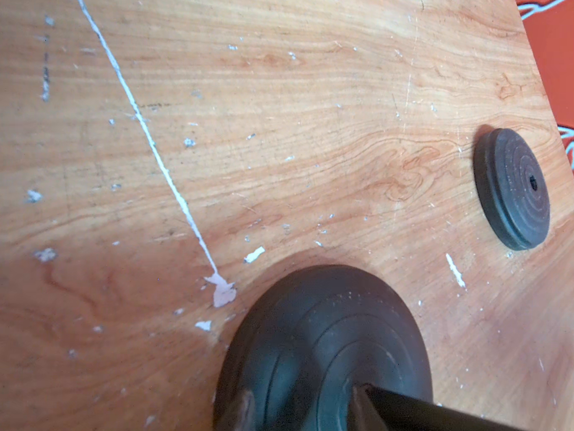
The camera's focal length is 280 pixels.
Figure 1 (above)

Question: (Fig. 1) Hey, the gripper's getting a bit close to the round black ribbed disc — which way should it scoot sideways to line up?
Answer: Right

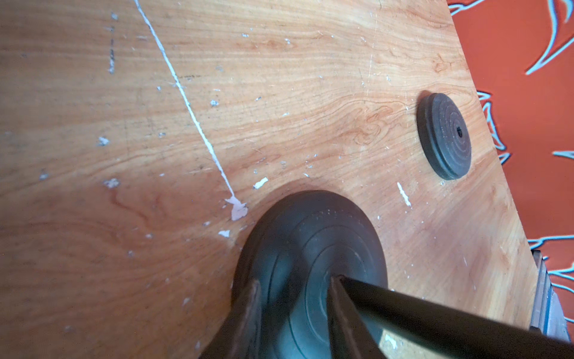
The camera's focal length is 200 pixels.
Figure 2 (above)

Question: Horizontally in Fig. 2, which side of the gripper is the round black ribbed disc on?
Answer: Right

